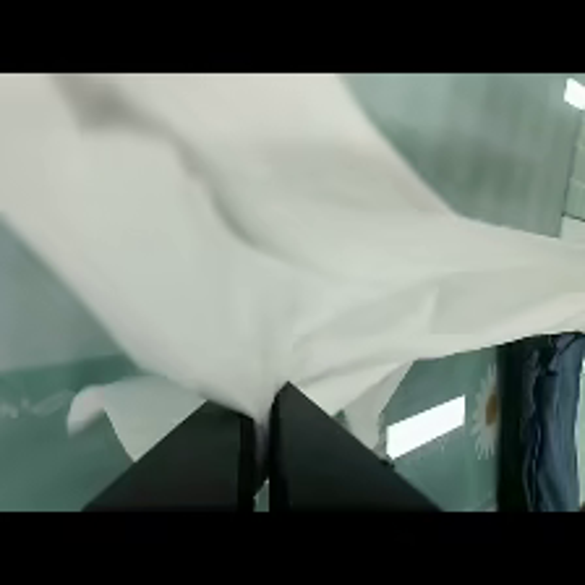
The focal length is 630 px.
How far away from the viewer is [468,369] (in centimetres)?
68.4

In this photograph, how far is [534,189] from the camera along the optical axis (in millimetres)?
724

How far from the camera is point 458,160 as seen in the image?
57.2cm

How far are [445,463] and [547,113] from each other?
415mm

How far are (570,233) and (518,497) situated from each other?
1.172 feet

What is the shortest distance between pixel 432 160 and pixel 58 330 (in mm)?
362

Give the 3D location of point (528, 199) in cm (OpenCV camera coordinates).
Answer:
(29.3, -11.8, 71.7)

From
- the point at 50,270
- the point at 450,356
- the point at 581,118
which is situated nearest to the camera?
the point at 50,270

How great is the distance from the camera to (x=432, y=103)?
520 millimetres

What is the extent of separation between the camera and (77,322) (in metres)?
0.300

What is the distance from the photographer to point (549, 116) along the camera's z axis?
0.728 metres

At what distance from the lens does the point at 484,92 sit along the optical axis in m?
0.592

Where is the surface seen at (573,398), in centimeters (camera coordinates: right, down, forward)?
(40.2, 12.8, 83.8)

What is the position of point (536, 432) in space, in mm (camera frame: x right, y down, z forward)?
(327, 161, 776)

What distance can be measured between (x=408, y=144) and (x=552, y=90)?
33.1 cm

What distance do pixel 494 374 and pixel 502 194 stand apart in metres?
0.220

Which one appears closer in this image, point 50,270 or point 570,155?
point 50,270

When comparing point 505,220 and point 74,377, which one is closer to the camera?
point 74,377

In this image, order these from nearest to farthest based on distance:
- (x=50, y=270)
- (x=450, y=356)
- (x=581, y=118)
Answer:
1. (x=50, y=270)
2. (x=450, y=356)
3. (x=581, y=118)

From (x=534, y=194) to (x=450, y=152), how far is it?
0.223 meters

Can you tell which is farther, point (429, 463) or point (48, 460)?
point (429, 463)

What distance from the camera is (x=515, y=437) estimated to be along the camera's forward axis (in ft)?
2.605

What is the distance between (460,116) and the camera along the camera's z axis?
563mm
